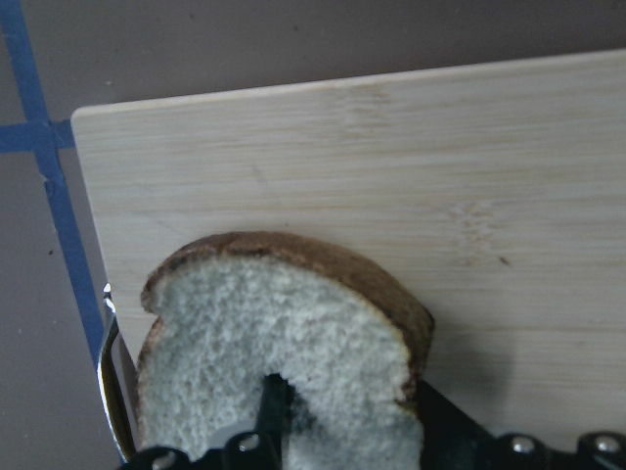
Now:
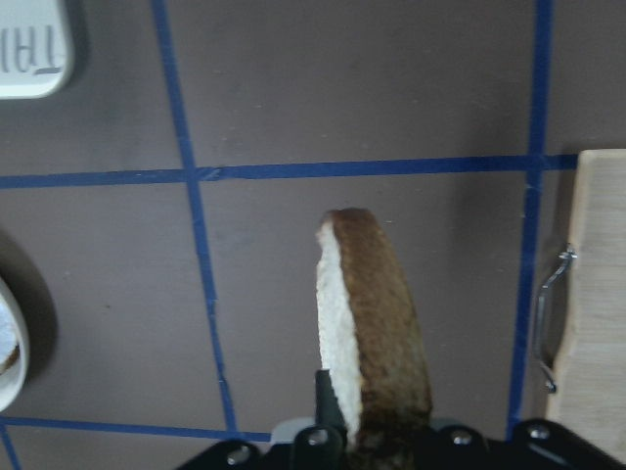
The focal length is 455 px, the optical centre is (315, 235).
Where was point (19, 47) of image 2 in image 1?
out of view
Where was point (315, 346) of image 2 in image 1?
out of view
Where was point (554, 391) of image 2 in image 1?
out of view
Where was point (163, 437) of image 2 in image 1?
out of view
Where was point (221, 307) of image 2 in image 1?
out of view
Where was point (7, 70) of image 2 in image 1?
out of view
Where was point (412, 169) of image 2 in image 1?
out of view
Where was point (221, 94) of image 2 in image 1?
out of view
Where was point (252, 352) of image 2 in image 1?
out of view
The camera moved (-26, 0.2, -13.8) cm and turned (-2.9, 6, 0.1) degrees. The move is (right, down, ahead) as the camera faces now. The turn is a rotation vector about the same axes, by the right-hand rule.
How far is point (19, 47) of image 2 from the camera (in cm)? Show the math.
Match in image 1: out of view, so can't triangulate
Estimated depth: about 31.6 cm
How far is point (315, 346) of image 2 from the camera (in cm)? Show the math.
Match in image 1: out of view, so can't triangulate
Estimated depth: about 36.4 cm
